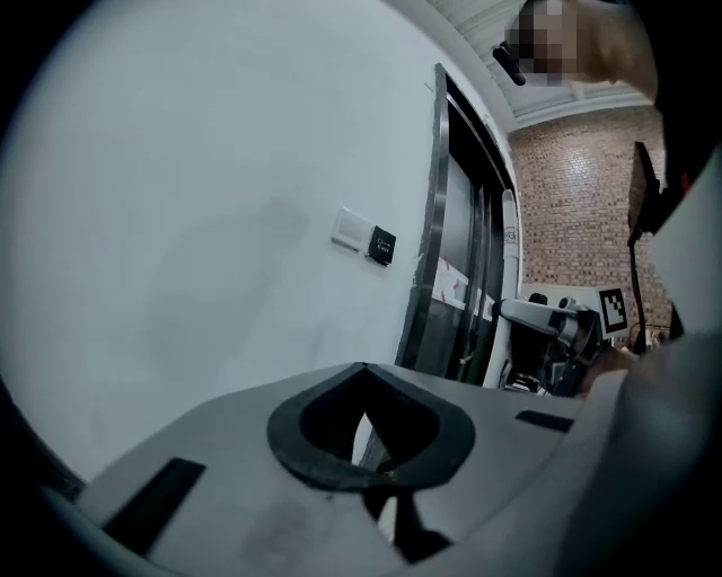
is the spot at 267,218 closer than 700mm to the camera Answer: Yes
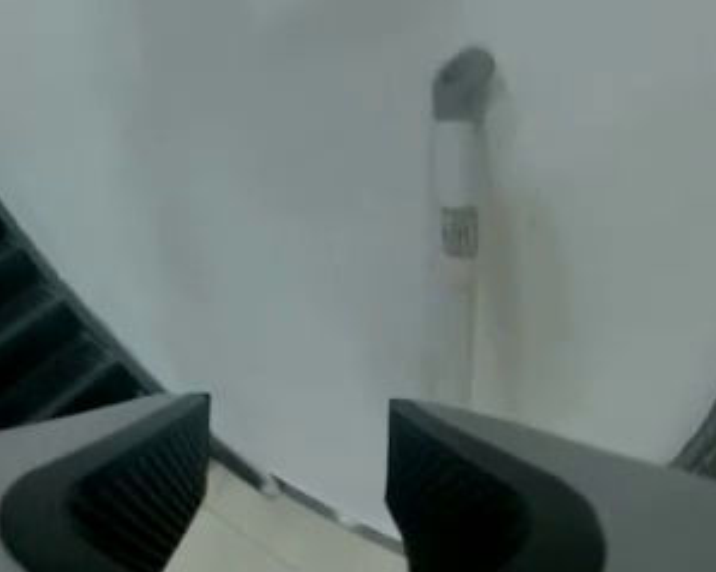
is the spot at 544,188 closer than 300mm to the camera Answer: Yes
